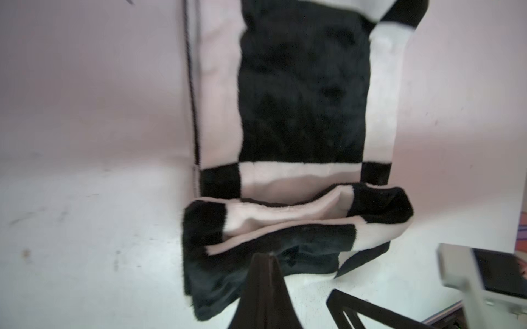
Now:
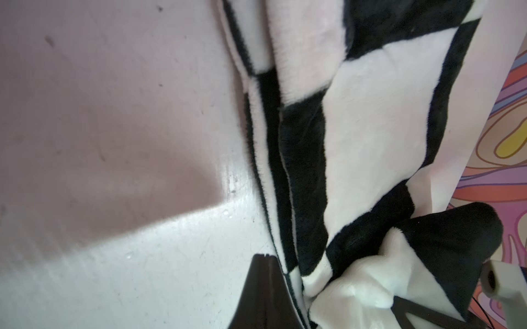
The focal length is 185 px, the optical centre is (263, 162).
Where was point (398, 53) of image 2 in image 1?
[381, 103]
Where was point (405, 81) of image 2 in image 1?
[394, 120]
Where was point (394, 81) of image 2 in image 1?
[383, 120]
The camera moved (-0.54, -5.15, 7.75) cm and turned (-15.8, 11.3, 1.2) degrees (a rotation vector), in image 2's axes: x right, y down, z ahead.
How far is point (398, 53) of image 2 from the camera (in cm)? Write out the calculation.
In image 1: (381, 103)
Lens distortion: small, but non-square pixels can throw off triangulation
Depth ≈ 13.4 cm
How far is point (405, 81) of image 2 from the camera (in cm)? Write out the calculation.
In image 1: (394, 120)
Lens distortion: small, but non-square pixels can throw off triangulation
Depth ≈ 15.3 cm
